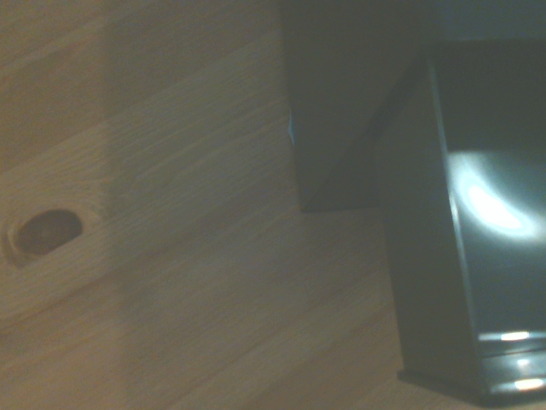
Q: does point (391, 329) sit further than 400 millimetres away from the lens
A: no
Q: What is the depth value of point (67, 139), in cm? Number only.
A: 27
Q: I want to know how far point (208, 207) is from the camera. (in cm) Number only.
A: 27
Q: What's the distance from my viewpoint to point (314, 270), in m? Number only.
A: 0.26
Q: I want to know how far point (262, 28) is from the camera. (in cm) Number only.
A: 29
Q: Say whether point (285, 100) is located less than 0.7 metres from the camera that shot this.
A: yes
